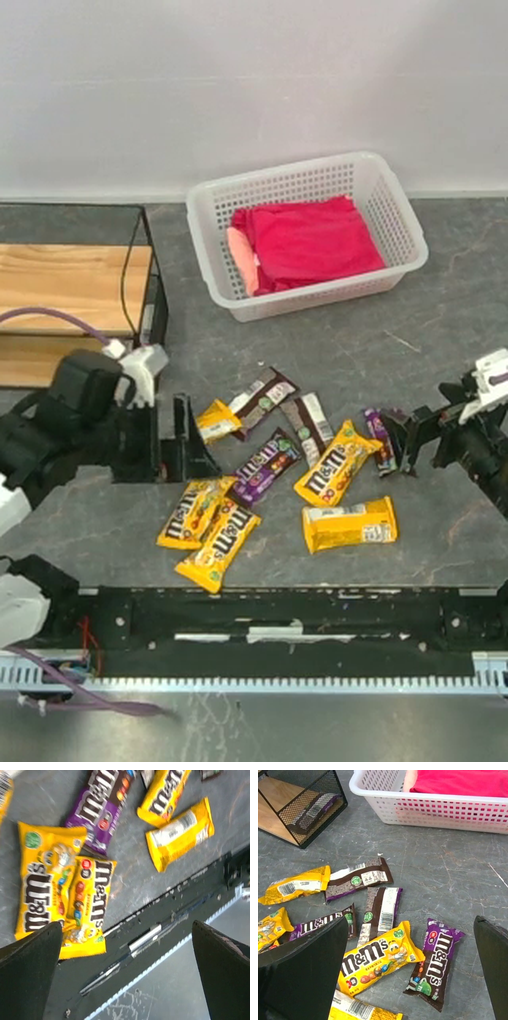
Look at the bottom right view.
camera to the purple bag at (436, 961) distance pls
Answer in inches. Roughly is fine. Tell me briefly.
Looks like 12 inches.
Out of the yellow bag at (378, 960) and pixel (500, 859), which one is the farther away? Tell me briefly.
Pixel (500, 859) is farther.
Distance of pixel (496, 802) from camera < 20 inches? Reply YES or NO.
YES
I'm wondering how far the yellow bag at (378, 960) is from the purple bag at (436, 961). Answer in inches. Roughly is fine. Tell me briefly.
My estimate is 3 inches.
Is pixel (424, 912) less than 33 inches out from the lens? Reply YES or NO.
YES
